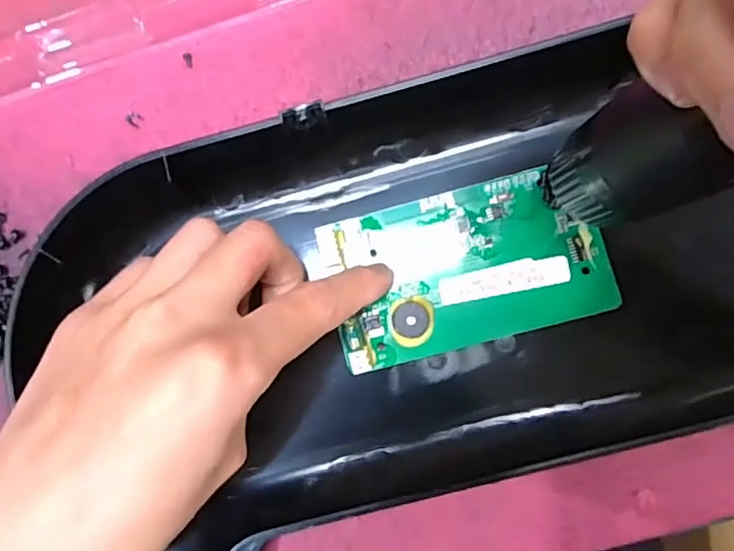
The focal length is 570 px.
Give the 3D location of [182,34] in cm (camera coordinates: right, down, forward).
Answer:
(-8.0, -10.4, 24.3)

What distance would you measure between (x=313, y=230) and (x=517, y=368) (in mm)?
116

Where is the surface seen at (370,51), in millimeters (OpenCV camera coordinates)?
(1, -95, 244)

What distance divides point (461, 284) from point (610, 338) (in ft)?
0.27

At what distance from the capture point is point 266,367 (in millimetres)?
169

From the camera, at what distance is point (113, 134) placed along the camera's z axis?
9.53 inches

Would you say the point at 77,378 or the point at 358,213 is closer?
the point at 77,378

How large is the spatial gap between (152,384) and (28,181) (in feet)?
0.46

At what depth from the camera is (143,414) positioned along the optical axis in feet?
0.51

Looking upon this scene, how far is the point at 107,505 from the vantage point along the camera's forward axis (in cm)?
15.2

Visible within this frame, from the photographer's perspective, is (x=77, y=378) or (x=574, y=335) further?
(x=574, y=335)

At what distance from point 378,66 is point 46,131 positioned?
0.15 metres

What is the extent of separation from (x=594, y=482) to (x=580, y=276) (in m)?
0.08

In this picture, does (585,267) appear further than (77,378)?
Yes

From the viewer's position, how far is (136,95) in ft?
0.80

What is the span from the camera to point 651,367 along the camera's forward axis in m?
0.26

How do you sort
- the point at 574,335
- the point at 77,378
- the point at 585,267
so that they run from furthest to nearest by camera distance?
the point at 574,335 > the point at 585,267 > the point at 77,378

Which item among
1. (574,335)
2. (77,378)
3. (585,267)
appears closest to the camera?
(77,378)

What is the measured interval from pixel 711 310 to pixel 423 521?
14.8 centimetres

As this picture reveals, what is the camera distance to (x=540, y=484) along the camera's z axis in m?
0.23

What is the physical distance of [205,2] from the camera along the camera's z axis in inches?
9.63

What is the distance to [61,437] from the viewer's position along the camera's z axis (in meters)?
0.15

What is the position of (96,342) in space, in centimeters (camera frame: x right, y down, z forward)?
(-8.3, 2.0, 17.0)
